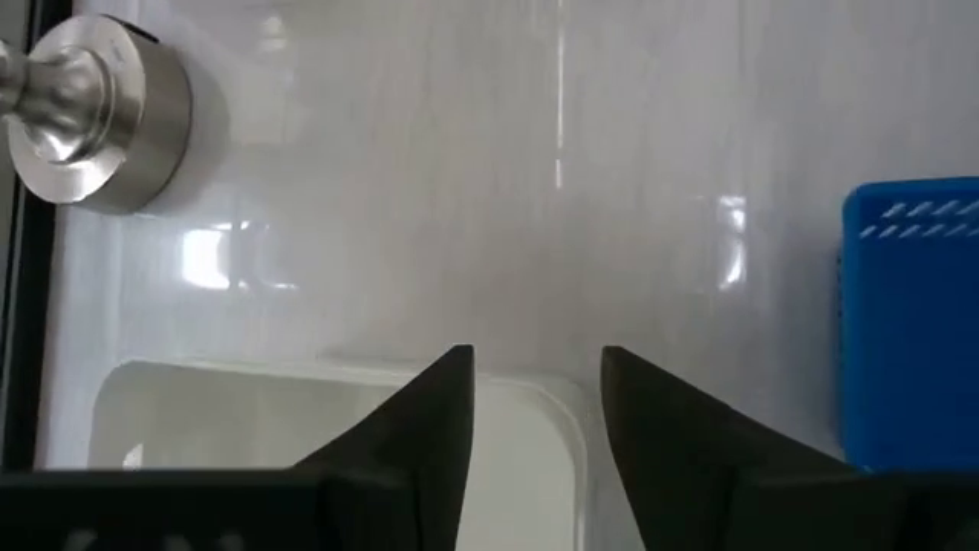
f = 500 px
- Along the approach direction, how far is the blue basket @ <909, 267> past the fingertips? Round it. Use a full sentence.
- Counting only the direction the gripper points, the blue basket @ <909, 267> is ahead of the jaw tips by 0.10 m.
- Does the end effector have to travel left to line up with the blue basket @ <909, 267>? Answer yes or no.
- No.
